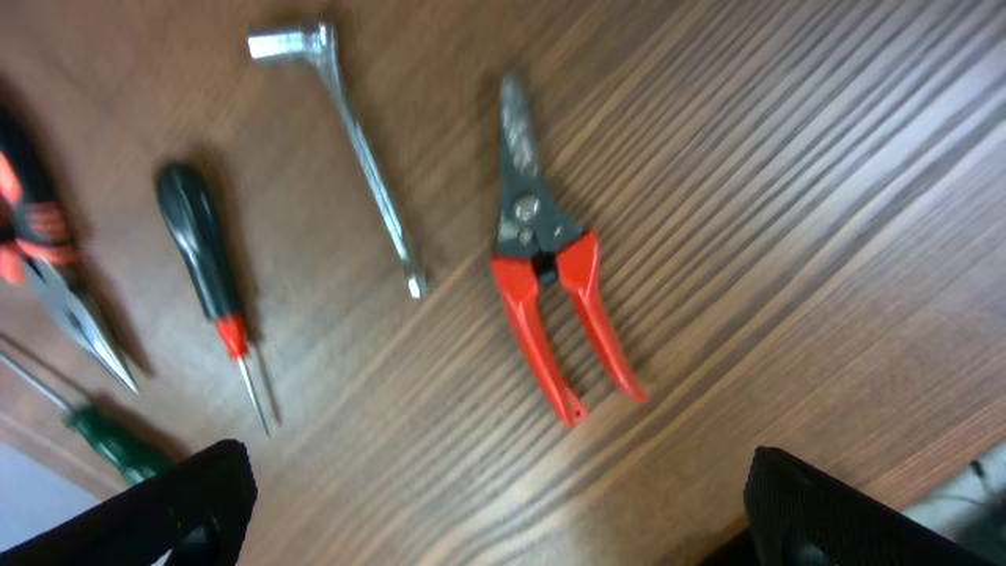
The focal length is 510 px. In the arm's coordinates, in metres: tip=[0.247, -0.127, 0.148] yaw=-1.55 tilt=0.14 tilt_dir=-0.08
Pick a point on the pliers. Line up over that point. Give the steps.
Pliers: at (546, 249)
Going straight down, the gripper lands at: (495, 263)
Error right in the image ≈ 0.023 m
Error up in the image ≈ 0.008 m
Image right, in the arm's axes = (cos(yaw), sin(yaw)) = (cos(-1.55), sin(-1.55)) = (0.021, -1.000)
Image up, in the arm's axes = (-sin(yaw), cos(yaw)) = (1.000, 0.021)
Move = error right × image right + error up × image up = 0.023 × (0.021, -1.000) + 0.008 × (1.000, 0.021) = (0.008, -0.023) m
Goal = tip + move = (0.247, -0.127) + (0.008, -0.023) = (0.255, -0.150) m
Length of the move = √(0.008² + (-0.023)²) = 0.024 m
Already lined up (within 0.02 m)? 0.024 ≥ 0.02, so no
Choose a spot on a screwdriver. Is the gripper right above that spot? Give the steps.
Screwdriver: at (186, 209)
Going straight down, the gripper lands at: (495, 263)
Error right in the image ≈ -0.137 m
Error up in the image ≈ 0.026 m
Image right, in the arm's axes = (cos(yaw), sin(yaw)) = (cos(-1.55), sin(-1.55)) = (0.021, -1.000)
Image up, in the arm's axes = (-sin(yaw), cos(yaw)) = (1.000, 0.021)
Move = error right × image right + error up × image up = -0.137 × (0.021, -1.000) + 0.026 × (1.000, 0.021) = (0.023, 0.138) m
Goal = tip + move = (0.247, -0.127) + (0.023, 0.138) = (0.270, 0.011) m
Length of the move = √(0.023² + 0.138²) = 0.140 m
Lined up (within 0.02 m)? 0.140 ≥ 0.02, so no
